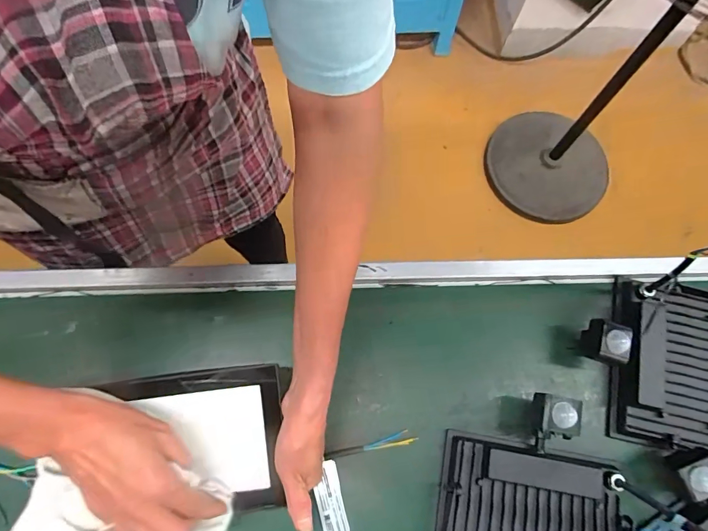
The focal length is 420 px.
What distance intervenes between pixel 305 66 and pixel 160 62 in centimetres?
7.9

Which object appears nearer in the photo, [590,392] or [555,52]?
[590,392]

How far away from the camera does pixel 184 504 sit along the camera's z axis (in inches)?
12.72

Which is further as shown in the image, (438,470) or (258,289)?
(258,289)

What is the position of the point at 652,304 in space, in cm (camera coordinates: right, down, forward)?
(31.7, 4.3, 44.2)

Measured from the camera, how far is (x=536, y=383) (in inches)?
17.76

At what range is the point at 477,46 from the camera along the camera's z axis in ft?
5.246

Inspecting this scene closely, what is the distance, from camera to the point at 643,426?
0.429 metres

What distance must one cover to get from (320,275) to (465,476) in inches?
10.13

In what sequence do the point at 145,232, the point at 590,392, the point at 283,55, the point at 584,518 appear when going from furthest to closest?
the point at 145,232, the point at 590,392, the point at 584,518, the point at 283,55

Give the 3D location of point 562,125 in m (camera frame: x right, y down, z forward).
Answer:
(0.635, -0.418, 1.308)

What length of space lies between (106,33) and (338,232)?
0.562ft

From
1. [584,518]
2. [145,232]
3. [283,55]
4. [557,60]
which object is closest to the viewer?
[283,55]

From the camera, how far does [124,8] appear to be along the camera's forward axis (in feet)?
0.623

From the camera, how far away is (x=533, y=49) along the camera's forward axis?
4.756 ft

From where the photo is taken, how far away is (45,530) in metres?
0.335

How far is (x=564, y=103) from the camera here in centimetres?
131.0

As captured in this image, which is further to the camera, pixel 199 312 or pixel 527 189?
pixel 527 189

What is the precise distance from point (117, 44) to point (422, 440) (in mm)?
410

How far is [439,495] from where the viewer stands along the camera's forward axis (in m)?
0.406

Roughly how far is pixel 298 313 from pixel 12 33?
0.235m

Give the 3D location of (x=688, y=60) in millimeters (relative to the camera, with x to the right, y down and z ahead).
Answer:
(1254, -757, 1629)

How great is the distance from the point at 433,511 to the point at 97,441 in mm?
312
